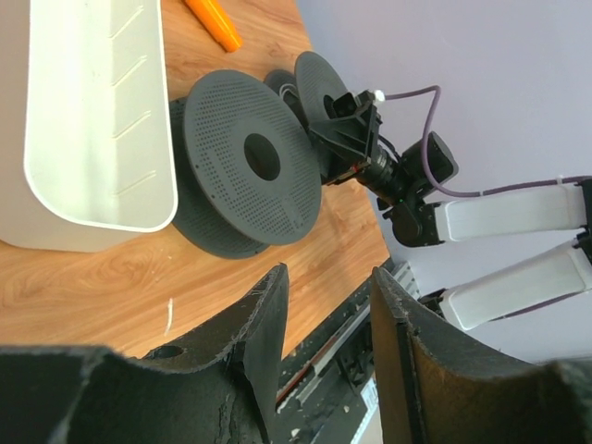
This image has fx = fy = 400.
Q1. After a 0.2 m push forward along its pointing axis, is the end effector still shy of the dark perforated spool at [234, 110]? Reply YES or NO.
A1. YES

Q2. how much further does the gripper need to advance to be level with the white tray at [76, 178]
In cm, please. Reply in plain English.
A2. In the pointing direction, the distance still to close between the jaws and the white tray at [76, 178] is 15.3 cm.

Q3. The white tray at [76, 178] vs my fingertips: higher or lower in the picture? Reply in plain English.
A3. In the picture, the white tray at [76, 178] appears higher than the fingertips.

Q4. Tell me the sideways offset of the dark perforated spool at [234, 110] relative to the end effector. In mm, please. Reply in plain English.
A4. The arm's lateral step to align the jaws with the dark perforated spool at [234, 110] is 104 mm left.

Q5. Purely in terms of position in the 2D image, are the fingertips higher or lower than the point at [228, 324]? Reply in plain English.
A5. The fingertips are higher in the 2D image.

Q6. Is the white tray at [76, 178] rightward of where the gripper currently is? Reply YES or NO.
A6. NO

